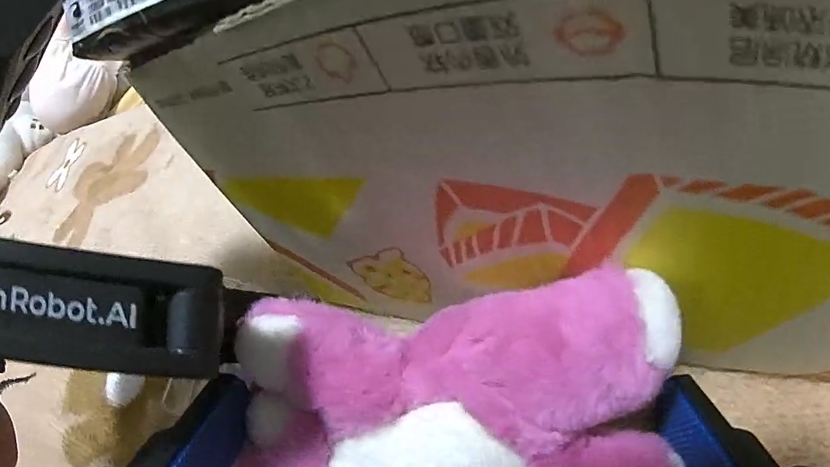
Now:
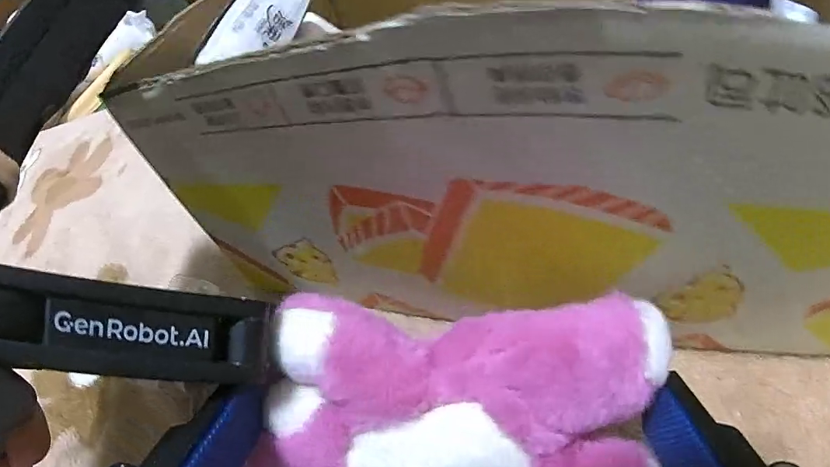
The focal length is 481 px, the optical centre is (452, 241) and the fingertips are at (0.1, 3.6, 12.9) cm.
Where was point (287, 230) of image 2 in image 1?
[370, 237]
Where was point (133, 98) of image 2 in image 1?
[162, 66]
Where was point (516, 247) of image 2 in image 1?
[694, 269]
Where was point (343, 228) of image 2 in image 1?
[450, 238]
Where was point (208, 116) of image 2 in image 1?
[265, 83]
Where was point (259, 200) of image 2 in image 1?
[334, 197]
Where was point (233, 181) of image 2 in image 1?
[298, 173]
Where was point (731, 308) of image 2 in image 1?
out of view
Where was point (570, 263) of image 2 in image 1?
[757, 289]
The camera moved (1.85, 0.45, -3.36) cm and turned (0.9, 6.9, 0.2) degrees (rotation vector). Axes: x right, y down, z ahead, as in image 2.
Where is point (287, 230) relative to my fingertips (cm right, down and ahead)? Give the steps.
Match in image 1: (370, 237)
Lens distortion: too large to triangulate
Depth by eye ≈ 14.7 cm
Right of the camera ≈ -5.3 cm
Down from the camera ≈ -0.4 cm
Offset = (right, down, depth) - fingertips = (-5.3, -0.4, 14.7) - (0.1, 3.6, 12.9) = (-5.4, -4.0, 1.8) cm
Is that point where the fingertips would close? no
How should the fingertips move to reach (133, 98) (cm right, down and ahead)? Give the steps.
Match in image 1: (162, 66)
Lens distortion: too large to triangulate
Depth by eye ≈ 11.2 cm
Right of the camera ≈ -9.2 cm
Down from the camera ≈ -4.1 cm
Offset = (right, down, depth) - fingertips = (-9.2, -4.1, 11.2) - (0.1, 3.6, 12.9) = (-9.3, -7.7, -1.7) cm
Is that point where the fingertips would close? no
